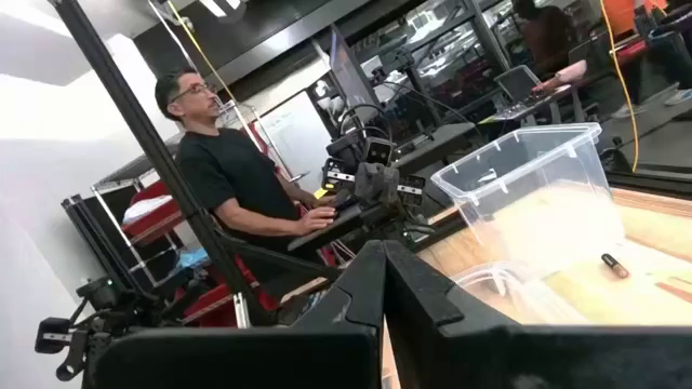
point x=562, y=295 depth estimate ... 0.40 meters
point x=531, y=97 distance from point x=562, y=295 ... 2.81 meters
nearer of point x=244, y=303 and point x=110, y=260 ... point x=244, y=303
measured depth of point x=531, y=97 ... 2.79 meters
